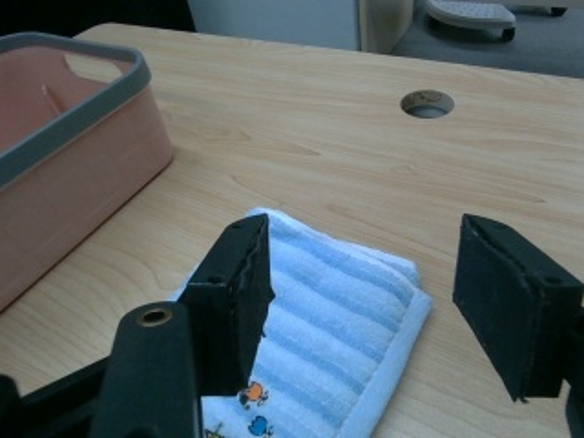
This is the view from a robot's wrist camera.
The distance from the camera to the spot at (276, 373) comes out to 0.20 m.
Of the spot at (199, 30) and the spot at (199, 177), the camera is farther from the spot at (199, 30).
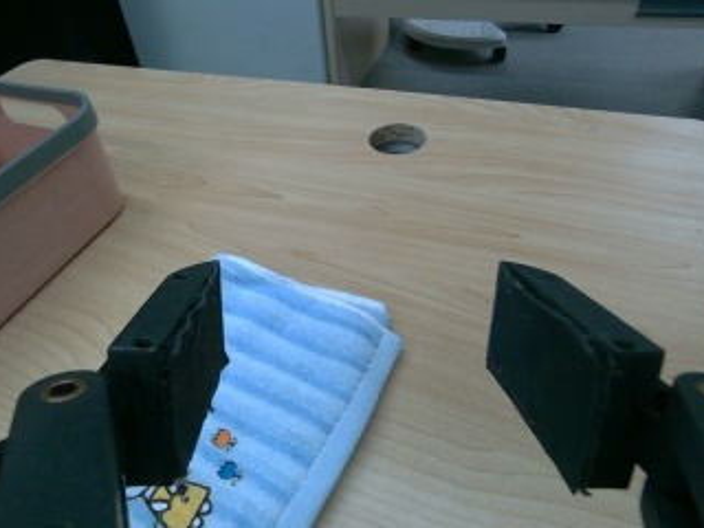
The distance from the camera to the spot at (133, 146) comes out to 0.44 m.
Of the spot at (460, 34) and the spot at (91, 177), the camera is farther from the spot at (460, 34).
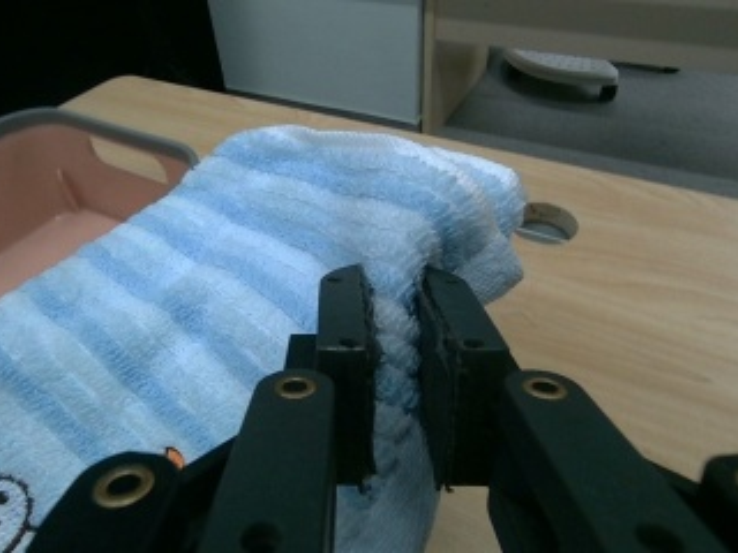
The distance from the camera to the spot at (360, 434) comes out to 0.08 m.
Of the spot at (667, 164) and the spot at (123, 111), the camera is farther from the spot at (667, 164).
